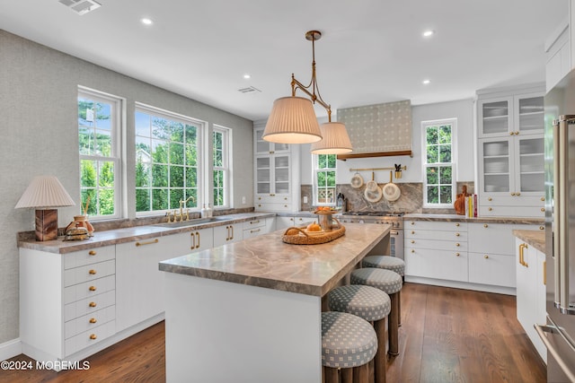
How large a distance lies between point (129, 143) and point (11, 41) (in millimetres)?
1244

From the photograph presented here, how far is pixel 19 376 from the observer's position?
220 centimetres

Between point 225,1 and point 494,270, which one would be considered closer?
point 225,1

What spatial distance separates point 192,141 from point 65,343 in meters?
2.84

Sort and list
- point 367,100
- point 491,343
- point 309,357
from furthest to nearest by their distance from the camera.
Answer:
point 367,100 > point 491,343 > point 309,357

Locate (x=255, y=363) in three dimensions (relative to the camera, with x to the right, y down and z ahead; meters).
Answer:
(-0.14, 0.76, 1.36)

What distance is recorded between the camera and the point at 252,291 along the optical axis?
1.37 m

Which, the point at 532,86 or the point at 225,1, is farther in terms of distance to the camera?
the point at 532,86

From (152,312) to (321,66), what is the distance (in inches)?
116

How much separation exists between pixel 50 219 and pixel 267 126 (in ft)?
6.56

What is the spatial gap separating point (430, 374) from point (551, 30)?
2.84 metres

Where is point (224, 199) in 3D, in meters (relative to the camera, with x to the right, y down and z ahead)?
(-1.04, 0.13, 5.08)

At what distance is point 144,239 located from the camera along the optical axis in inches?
112

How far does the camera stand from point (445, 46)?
2.76 m

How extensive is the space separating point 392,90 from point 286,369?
362 centimetres

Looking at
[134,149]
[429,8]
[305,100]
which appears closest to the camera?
[305,100]

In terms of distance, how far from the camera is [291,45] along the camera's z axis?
2684 mm

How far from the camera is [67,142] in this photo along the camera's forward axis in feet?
9.18

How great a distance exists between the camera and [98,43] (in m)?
2.61

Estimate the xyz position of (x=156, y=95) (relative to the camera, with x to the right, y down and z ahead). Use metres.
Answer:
(-1.57, -1.16, 3.71)

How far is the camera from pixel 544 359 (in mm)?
2166

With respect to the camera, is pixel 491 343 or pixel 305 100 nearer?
pixel 305 100

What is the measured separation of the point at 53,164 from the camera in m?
2.68
